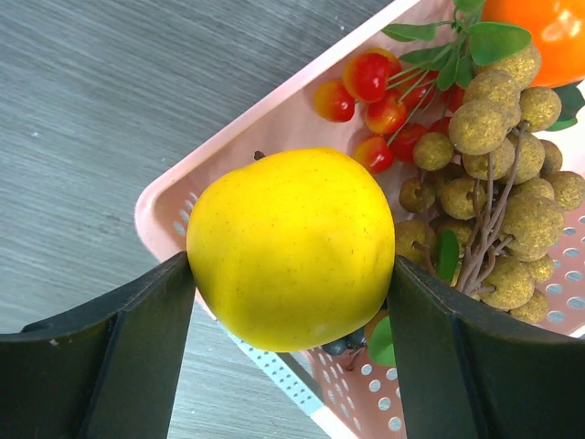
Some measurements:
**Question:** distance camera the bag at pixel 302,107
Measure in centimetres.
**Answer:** bag not found

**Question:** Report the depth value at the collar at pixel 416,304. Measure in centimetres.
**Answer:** not visible

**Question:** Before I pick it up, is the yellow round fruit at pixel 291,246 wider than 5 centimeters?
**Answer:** yep

